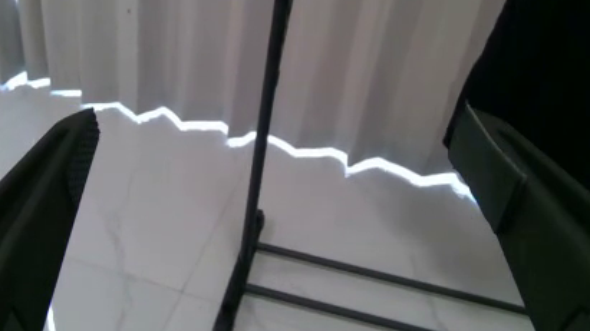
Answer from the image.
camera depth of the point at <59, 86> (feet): 5
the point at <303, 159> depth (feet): 5
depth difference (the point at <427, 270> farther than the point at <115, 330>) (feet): 1
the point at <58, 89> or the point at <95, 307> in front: point at <95, 307>
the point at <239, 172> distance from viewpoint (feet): 5
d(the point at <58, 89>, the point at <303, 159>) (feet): 3
